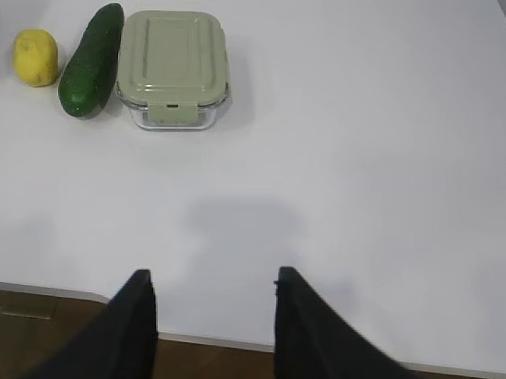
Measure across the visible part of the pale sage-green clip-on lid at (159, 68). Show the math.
Real span ~ 10.1 cm
Opposite edges: (118, 68), (227, 68)
Span in pixels = 227 - 118 = 109 px
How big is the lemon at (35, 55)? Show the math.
Real span ~ 5.8 cm
Opposite edges: (35, 29), (35, 86)
Span in pixels = 86 - 29 = 57 px
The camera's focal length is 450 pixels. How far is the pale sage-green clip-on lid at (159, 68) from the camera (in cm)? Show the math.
Depth = focal length * real span / span in pixels = 450 * 10.1 / 109 = 41.7 cm
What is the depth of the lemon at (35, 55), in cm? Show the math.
Depth = focal length * real span / span in pixels = 450 * 5.8 / 57 = 45.8 cm
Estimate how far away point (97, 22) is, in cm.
49.2
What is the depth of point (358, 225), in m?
0.40
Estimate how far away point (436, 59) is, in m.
0.54
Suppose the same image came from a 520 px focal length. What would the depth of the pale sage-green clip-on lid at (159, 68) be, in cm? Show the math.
Depth = focal length * real span / span in pixels = 520 * 10.1 / 109 = 48.2 cm
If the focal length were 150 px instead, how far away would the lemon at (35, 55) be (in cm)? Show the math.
Depth = focal length * real span / span in pixels = 150 * 5.8 / 57 = 15.3 cm
